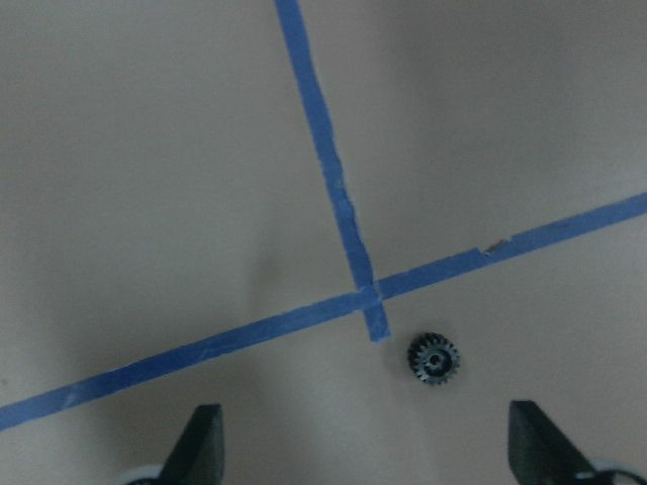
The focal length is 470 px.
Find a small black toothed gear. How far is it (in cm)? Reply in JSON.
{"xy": [435, 359], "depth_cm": 21.7}
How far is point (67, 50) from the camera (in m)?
0.195
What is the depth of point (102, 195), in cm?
20.2
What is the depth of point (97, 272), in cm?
20.5
